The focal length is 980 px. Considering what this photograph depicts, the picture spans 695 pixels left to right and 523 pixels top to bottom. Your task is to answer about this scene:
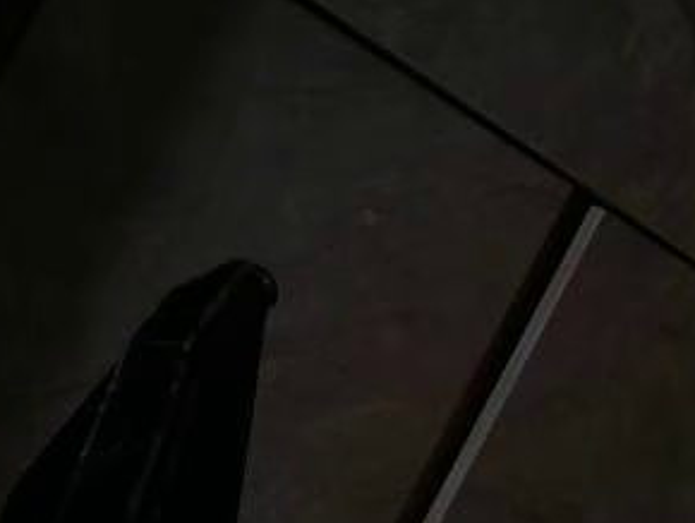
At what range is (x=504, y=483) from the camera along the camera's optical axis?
14.79 inches

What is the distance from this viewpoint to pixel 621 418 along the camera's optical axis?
1.293ft

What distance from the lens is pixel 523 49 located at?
0.305 m

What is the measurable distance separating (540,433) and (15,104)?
22.4cm

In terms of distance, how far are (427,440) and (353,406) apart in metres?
0.036

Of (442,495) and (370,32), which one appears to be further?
(442,495)

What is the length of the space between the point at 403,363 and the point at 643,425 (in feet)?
0.410

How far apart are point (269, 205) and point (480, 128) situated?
0.240 feet

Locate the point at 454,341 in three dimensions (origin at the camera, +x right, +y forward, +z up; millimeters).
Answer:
(37, 342, -27)

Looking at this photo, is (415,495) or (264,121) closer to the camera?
(264,121)

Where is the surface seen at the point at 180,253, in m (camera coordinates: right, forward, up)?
(-0.047, 0.286, 0.003)

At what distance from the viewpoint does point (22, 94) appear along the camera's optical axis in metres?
0.250

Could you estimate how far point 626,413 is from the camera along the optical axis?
394 millimetres

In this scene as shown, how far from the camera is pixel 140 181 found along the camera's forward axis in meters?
0.272

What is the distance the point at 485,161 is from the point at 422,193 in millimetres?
24

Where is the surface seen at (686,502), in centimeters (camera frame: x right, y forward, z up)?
(15.1, 43.9, -10.7)

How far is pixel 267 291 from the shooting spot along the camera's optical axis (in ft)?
0.366

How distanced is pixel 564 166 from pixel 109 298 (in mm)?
154

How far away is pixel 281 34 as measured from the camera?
0.897 feet

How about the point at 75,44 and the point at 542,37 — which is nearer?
the point at 75,44

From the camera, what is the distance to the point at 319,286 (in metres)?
0.310
